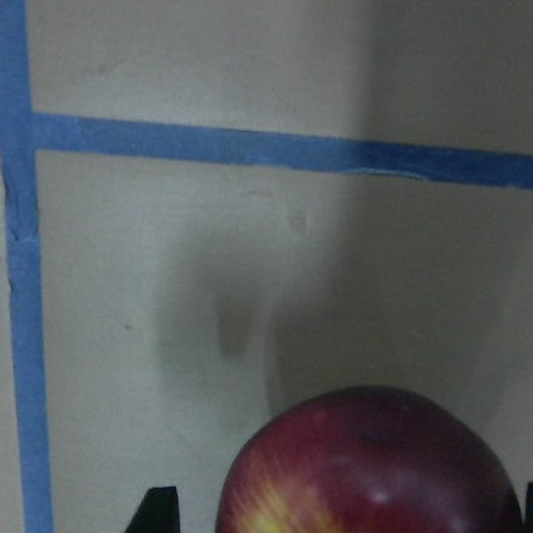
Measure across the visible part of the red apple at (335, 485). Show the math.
Real size ~ 7.4 cm
Opposite edges: (224, 485), (511, 485)
Size in the image = 511 - 224 = 287 px
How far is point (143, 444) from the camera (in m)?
0.192
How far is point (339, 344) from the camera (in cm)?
18.3
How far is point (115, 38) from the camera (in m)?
0.154
